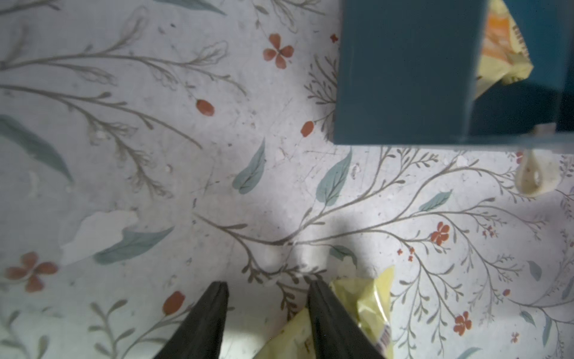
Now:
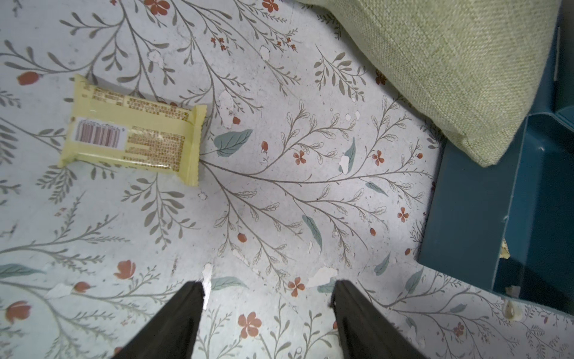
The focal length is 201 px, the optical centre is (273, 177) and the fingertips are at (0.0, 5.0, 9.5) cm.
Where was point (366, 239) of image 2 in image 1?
[193, 127]
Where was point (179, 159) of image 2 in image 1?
out of view
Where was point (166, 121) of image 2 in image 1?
out of view
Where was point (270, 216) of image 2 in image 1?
out of view
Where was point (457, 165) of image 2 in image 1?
out of view
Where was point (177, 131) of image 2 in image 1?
out of view
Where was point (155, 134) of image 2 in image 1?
out of view
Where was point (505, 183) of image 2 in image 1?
out of view
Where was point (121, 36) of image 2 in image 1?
out of view
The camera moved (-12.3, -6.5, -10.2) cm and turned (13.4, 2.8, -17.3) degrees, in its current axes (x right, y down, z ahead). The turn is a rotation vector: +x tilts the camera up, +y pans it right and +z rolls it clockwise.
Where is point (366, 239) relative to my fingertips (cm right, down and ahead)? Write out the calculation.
In image 1: (193, 127)
Lens distortion: small
Corrected for the turn = (193, 127) rotated by (-13.4, -2.8, 17.3) degrees = (196, 152)
Shift in x = 196 - 366 = -170 px
Pixels from centre = 196 - 273 = -77 px
Depth = (focal length × move right - pixels from centre × move ahead) / shift = (201 × (-12.3) - (-77) × (-10.2)) / (-170) = (-2472.3 - 785.4) / (-170) = -3257.7 / (-170) = 19.2 cm
Right of the camera ≈ 9.0 cm
Down from the camera ≈ 5.5 cm
Offset = (right, down, depth) - fingertips = (9.0, 5.5, 19.2) - (0.0, 5.0, 9.5) = (9.0, 0.5, 9.7) cm
Would the fingertips close on that exact spot? no
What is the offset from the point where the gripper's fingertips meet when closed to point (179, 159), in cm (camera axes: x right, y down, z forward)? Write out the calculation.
In image 1: out of view, so can't triangulate
Depth by eye ≈ 13.3 cm
Right of the camera = (x - centre x) × depth / focal length = (179 - 273) × 13.3 / 201 = -6.2 cm
Down from the camera = (y - centre y) × depth / focal length = (159 - 177) × 13.3 / 201 = -1.2 cm
Offset = (right, down, depth) - fingertips = (-6.2, -1.2, 13.3) - (0.0, 5.0, 9.5) = (-6.2, -6.2, 3.8) cm
Would the fingertips close on that exact spot? no
